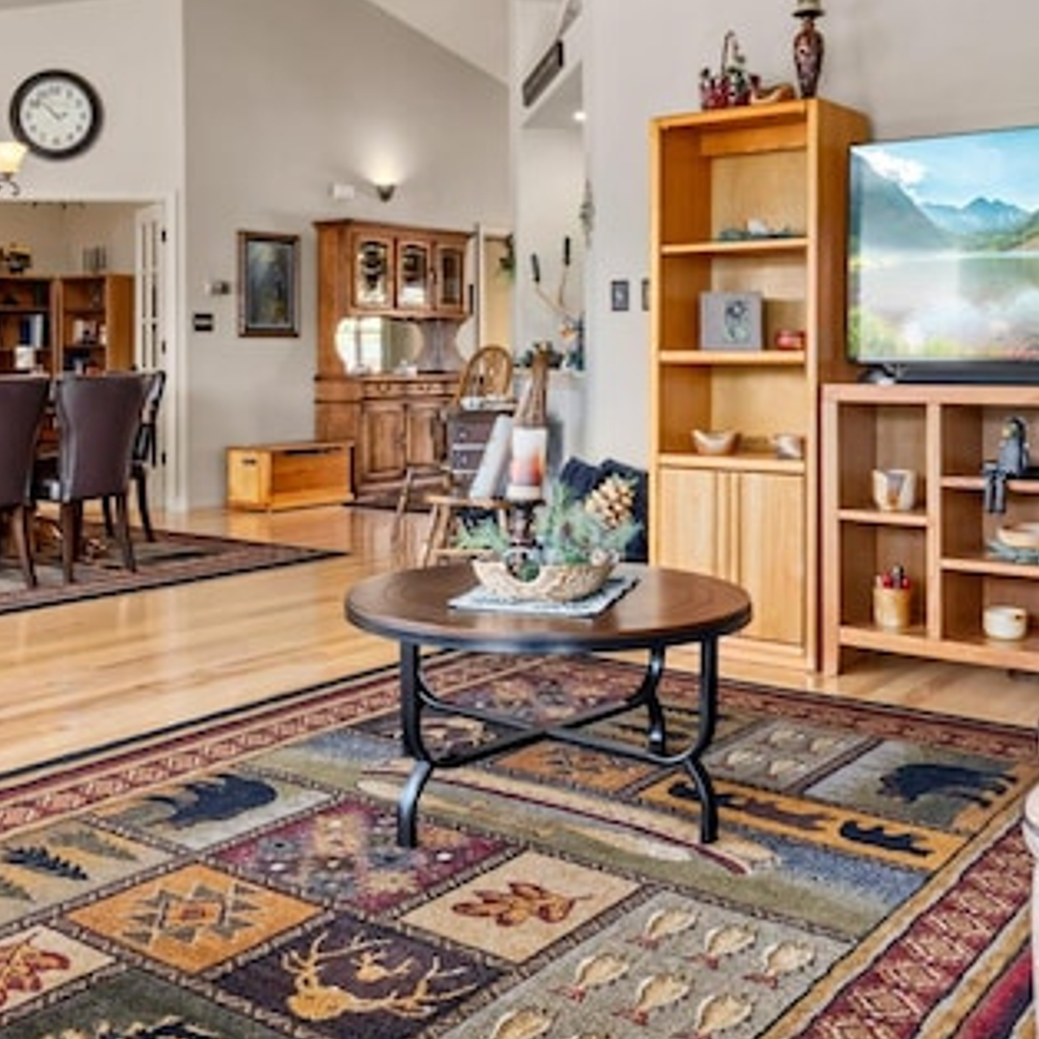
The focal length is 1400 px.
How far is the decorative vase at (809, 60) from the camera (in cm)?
465.6
